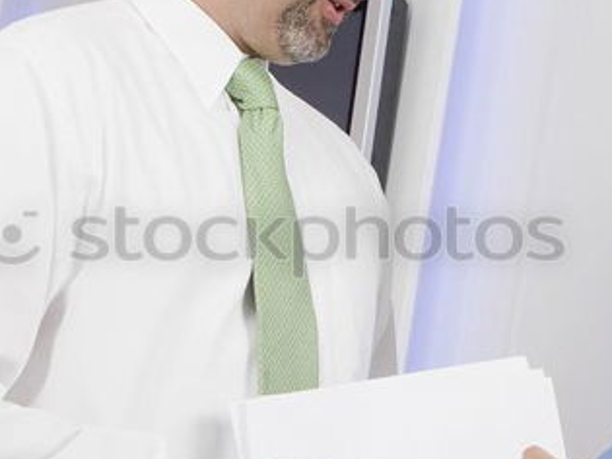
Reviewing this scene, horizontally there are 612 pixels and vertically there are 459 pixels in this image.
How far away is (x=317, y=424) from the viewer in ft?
4.82

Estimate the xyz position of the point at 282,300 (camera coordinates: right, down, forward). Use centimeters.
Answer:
(-3, 8, 167)

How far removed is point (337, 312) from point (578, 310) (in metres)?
1.23

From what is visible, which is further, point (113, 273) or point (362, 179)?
point (362, 179)

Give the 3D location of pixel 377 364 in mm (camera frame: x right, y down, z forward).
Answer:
(94, 176, 1980)

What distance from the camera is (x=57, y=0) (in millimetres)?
4600

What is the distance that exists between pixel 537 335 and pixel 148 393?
5.11ft

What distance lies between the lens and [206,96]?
178 cm

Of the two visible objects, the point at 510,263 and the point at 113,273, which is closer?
the point at 113,273

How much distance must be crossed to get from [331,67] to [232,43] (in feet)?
4.60

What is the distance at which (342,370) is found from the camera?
5.92 feet

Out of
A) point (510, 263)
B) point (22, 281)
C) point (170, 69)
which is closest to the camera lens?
point (22, 281)

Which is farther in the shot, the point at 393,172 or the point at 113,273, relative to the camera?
the point at 393,172

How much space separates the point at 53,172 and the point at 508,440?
1.76ft

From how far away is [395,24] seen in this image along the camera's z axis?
10.3 ft

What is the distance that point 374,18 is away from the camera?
10.1 ft

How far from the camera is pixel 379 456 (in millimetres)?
1468

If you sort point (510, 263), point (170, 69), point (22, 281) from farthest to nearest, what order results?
point (510, 263) → point (170, 69) → point (22, 281)

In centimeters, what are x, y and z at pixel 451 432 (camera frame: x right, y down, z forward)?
(14, 20, 150)

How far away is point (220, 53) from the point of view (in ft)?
5.94

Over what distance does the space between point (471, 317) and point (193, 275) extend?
1.59 m

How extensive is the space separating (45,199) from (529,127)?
1.78 metres

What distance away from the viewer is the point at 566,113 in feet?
10.1
